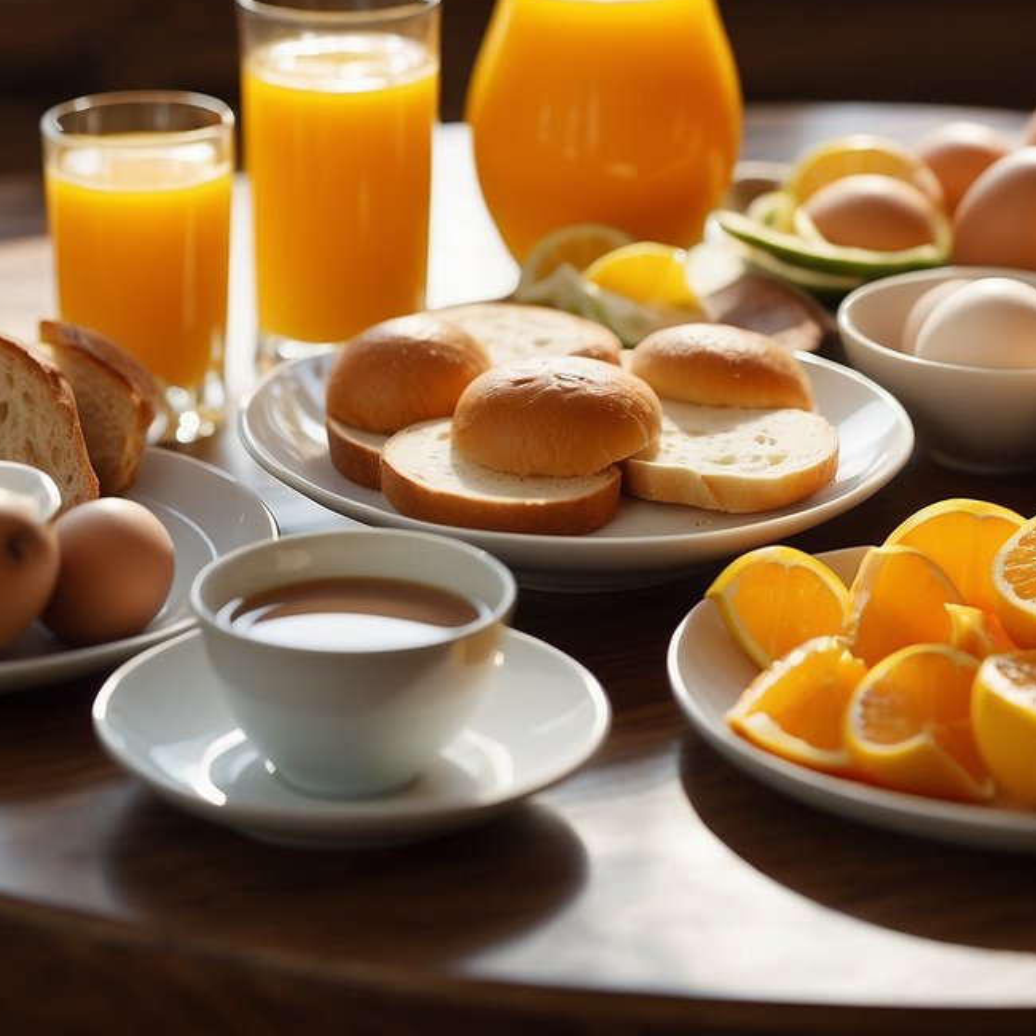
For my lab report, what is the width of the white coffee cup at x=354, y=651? around 8.4 centimetres
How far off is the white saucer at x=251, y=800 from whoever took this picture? around 88.4 centimetres
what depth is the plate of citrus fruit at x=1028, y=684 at around 90.7 centimetres
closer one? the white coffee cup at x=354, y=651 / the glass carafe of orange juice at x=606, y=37 the white coffee cup
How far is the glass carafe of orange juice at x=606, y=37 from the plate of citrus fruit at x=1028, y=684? around 52.7 centimetres
